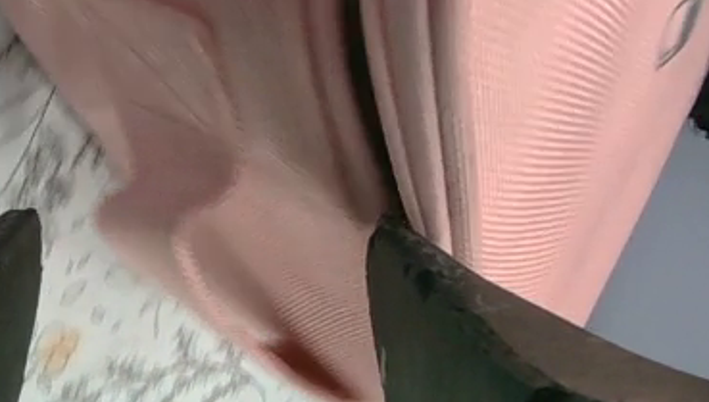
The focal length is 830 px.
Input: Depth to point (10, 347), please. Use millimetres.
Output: 120 millimetres
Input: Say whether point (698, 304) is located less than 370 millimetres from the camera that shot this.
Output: No
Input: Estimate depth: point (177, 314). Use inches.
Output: 10.6 inches
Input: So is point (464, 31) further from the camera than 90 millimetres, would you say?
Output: Yes
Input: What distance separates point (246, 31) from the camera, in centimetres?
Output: 12.7 centimetres
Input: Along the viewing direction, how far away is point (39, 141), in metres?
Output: 0.187 metres
